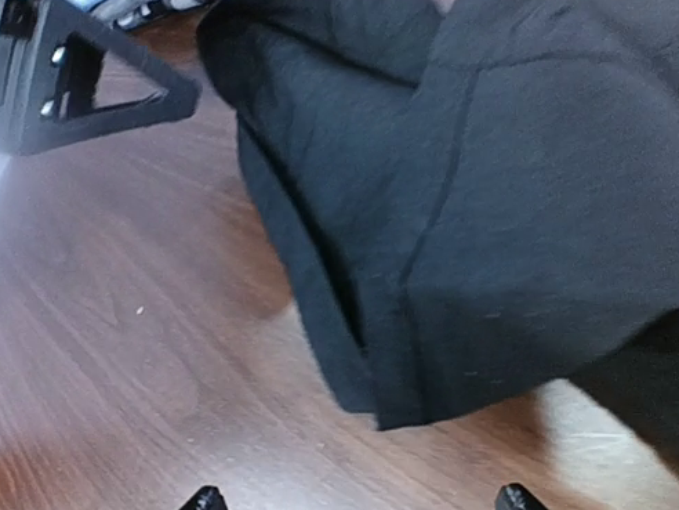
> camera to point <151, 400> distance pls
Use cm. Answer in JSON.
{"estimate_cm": 23.9}
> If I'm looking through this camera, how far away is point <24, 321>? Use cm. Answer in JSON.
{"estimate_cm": 33.0}
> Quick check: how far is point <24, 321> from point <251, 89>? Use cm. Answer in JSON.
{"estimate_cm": 28.5}
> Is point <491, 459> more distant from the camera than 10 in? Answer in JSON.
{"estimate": false}
